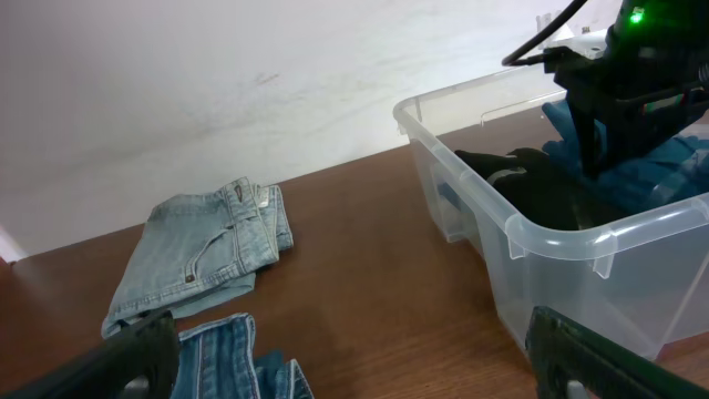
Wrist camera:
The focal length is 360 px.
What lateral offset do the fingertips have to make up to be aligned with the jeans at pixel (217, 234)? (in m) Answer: Close to 0.181 meters to the left.
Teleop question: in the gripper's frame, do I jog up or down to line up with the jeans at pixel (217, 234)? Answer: It's down.
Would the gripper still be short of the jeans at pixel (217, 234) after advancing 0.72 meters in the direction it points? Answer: No
